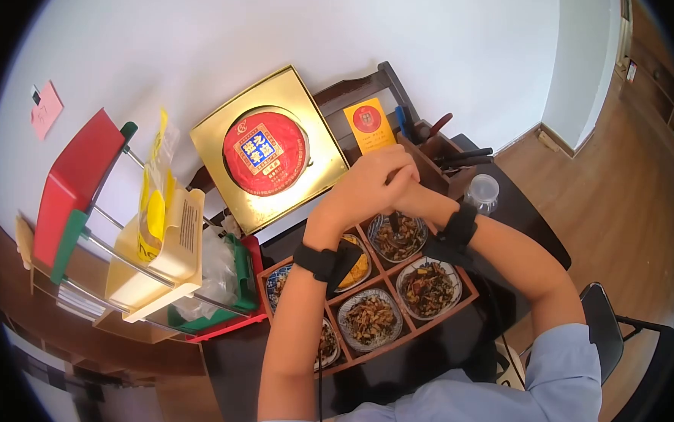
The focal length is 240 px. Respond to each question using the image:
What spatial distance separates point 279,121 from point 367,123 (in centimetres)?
20.0

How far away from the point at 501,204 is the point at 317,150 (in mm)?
1286

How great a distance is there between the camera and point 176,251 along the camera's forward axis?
270 mm

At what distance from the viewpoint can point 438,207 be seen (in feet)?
0.857

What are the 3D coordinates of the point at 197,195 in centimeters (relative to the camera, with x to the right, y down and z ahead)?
(-25.8, -2.7, 37.9)

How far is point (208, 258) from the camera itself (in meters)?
0.411

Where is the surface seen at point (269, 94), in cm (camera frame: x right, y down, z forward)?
(-14.7, -25.1, 44.9)

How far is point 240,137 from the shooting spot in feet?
1.468

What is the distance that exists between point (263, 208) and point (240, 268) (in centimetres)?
15.0

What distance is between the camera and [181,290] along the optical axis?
0.270 meters

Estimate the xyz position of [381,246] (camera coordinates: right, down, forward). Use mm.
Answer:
(76, 62, 399)

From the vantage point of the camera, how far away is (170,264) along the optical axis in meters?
0.262

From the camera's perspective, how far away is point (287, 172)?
48.0 cm

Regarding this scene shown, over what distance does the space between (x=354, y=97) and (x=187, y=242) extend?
460 millimetres

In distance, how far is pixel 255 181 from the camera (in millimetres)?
477

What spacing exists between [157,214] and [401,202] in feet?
0.964

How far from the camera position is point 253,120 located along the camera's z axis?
1.463 ft

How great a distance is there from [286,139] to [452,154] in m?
0.333
